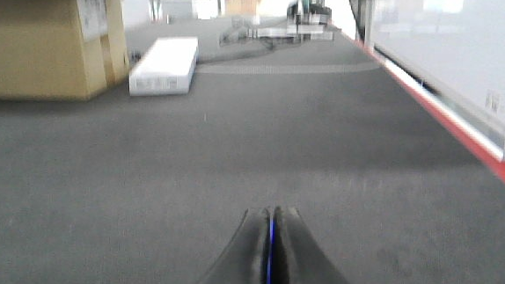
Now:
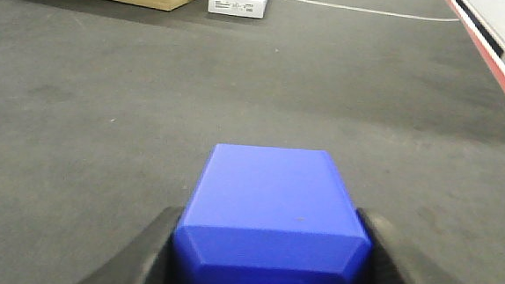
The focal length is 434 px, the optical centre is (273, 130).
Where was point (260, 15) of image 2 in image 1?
[186, 90]
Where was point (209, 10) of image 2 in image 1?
[131, 92]
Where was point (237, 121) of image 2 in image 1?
[163, 196]
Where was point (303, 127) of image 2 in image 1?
[239, 189]
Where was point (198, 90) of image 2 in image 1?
[118, 171]
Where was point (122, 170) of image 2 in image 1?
[19, 277]
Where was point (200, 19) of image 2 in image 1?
[121, 103]
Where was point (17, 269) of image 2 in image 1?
out of view
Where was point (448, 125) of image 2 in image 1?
[390, 160]
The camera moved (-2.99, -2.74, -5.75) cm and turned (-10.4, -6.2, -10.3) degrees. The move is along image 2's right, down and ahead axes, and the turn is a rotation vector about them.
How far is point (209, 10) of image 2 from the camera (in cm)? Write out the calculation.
Match in image 1: (131, 92)
Lens distortion: small
Without the rotation = (131, 92) rotated by (10.4, 6.2, 10.3) degrees = (193, -8)
Parallax in y = -8 - 10 = -18 px
Pixels from centre = -8 - 130 = -138 px
Depth = (focal length * move down - pixels from centre * move ahead) / parallax = (434 * (-2.74) - (-138) * (-5.75)) / (-18) = (-1189.16 - 793.5) / (-18) = -1982.66 / (-18) = 110.1 cm
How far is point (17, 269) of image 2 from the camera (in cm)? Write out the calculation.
Match in image 1: out of view, so can't triangulate
Depth by eye: about 37.4 cm
